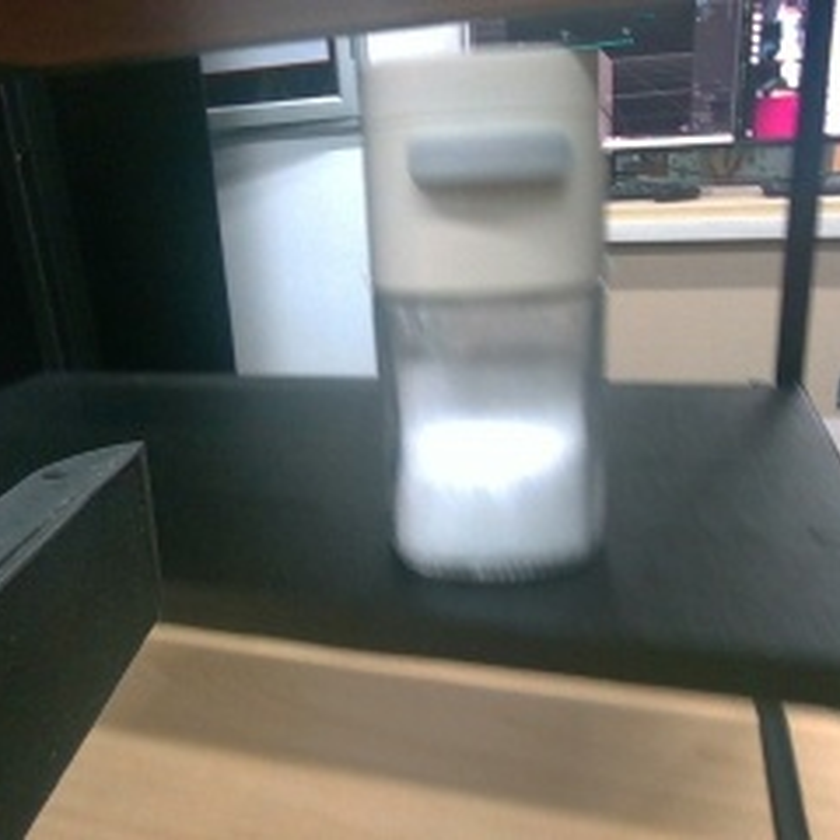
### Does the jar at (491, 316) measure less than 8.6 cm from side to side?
yes

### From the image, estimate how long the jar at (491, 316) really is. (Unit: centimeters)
around 12.2 cm

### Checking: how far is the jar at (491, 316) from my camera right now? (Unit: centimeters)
around 17.2 cm

